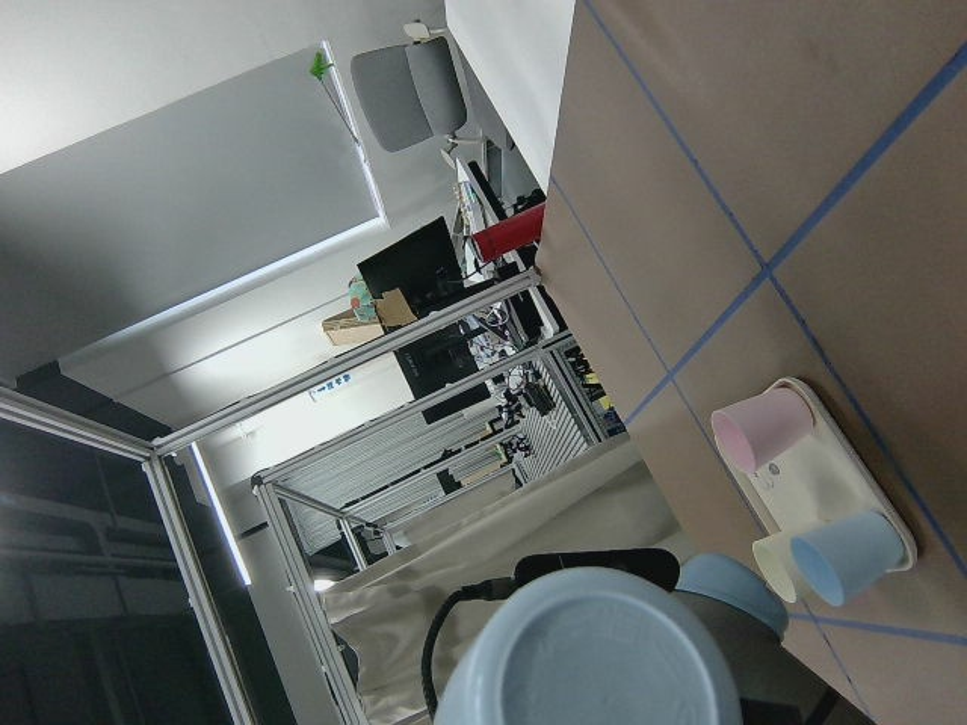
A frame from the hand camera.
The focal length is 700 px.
(1) How wide is the cup seen at [760, 426], so I know how far to open the claw?
Solution: 2.5 inches.
(2) How much distance separates the camera from the cup seen at [760, 426]?
Solution: 28.3 inches.
(3) Before I go further, how long is the cup seen at [760, 426]?
Solution: 4.1 inches.
